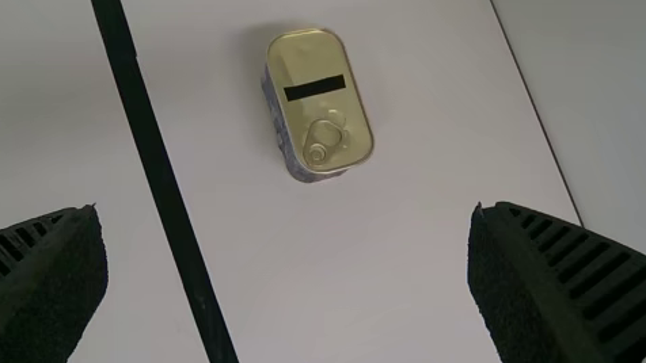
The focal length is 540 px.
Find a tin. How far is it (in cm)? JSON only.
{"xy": [319, 98], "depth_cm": 36.2}
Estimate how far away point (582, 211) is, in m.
0.447
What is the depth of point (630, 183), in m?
0.395
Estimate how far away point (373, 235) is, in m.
0.400
